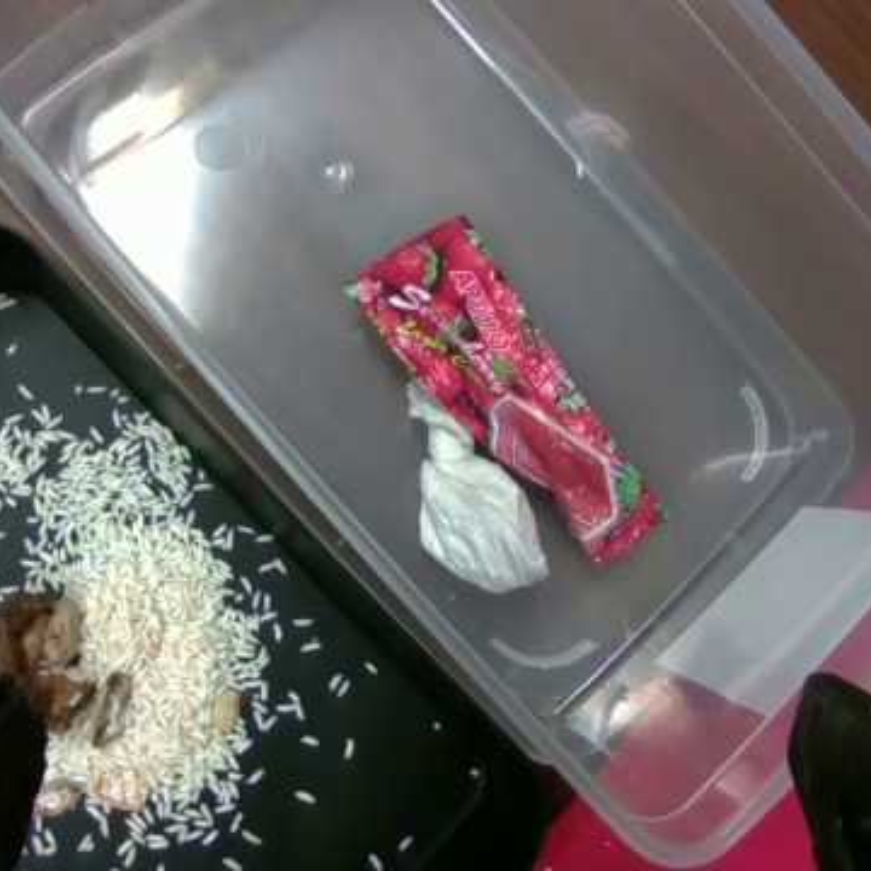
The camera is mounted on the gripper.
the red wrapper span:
13.5 cm.
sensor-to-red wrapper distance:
27.7 cm.
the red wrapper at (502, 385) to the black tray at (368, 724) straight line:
12.8 cm.
